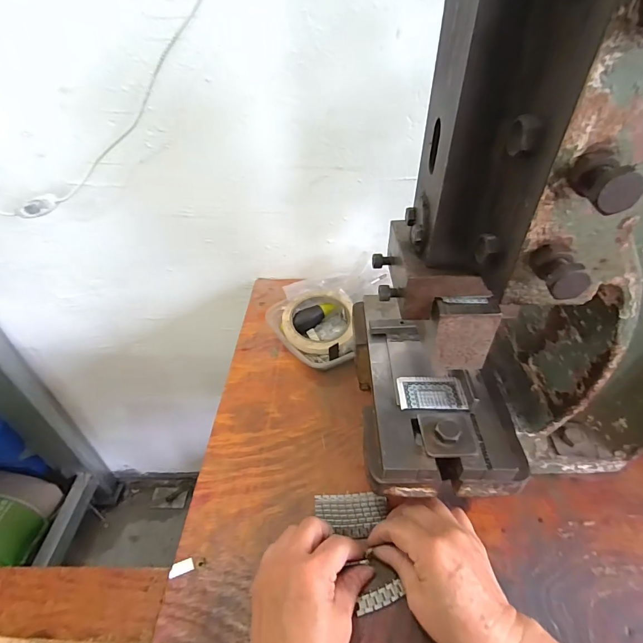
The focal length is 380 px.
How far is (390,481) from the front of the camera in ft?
0.976

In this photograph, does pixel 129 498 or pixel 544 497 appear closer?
pixel 544 497

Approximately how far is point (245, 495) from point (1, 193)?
0.575 metres

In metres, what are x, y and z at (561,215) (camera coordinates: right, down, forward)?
(0.113, -0.050, 0.178)

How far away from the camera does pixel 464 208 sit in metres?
0.232

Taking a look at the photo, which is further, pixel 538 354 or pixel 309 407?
pixel 309 407

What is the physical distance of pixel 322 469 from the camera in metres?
0.390

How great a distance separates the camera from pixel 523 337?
379 millimetres

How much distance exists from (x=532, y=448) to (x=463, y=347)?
0.178 metres

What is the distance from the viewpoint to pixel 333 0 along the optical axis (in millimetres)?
418

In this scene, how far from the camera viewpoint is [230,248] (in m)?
0.628

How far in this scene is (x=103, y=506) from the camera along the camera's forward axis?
1078mm

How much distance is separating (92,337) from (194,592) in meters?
0.603

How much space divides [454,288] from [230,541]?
29.4cm

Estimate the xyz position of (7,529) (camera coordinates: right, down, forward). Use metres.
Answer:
(-0.710, 0.471, 0.853)

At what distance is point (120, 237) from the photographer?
0.609 m

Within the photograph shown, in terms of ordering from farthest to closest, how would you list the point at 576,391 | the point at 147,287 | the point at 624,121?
the point at 147,287 → the point at 576,391 → the point at 624,121

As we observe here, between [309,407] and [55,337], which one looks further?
[55,337]

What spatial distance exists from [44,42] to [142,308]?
1.359ft

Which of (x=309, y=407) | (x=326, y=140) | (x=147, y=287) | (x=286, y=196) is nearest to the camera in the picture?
(x=309, y=407)

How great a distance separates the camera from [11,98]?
48.4cm

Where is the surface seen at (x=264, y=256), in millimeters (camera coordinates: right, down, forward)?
(-95, -110, 635)

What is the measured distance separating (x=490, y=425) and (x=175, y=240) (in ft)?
1.753
